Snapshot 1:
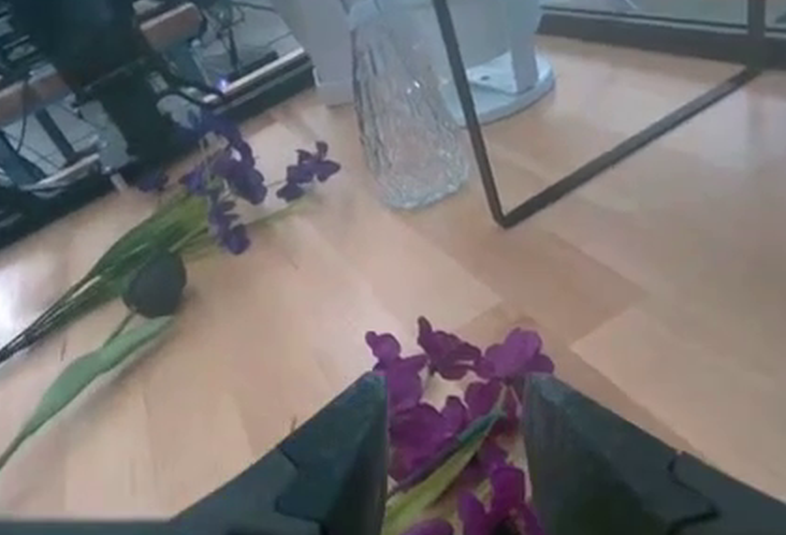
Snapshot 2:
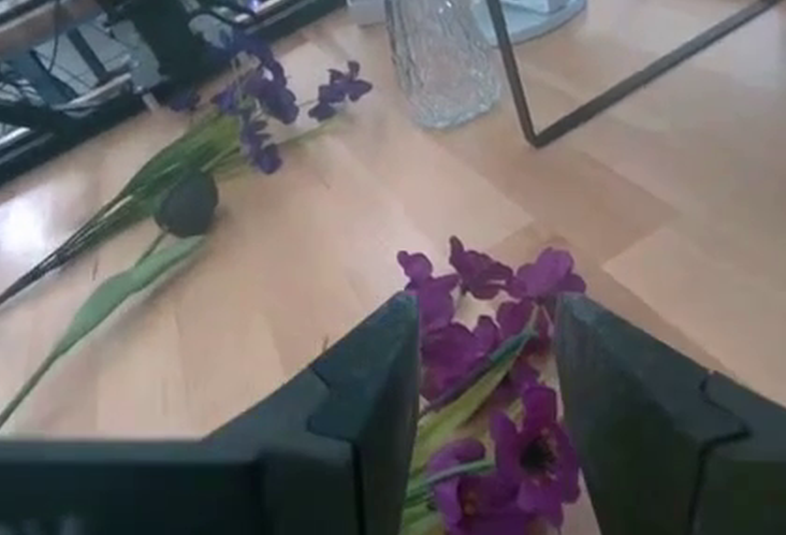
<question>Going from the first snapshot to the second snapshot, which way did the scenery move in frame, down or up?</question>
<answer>up</answer>
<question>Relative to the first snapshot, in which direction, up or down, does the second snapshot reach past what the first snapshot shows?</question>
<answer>down</answer>
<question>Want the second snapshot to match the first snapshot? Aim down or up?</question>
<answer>up</answer>
